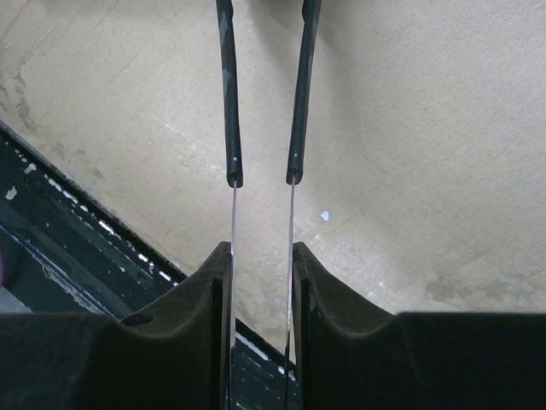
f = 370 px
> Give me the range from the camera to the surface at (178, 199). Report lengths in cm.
around 24.7 cm
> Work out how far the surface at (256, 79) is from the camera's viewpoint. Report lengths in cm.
around 21.6 cm
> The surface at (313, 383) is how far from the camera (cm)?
around 7.7 cm
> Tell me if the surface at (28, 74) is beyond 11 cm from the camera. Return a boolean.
true
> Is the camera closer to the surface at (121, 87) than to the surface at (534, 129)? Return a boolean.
false
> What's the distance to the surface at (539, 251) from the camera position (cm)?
around 19.8 cm
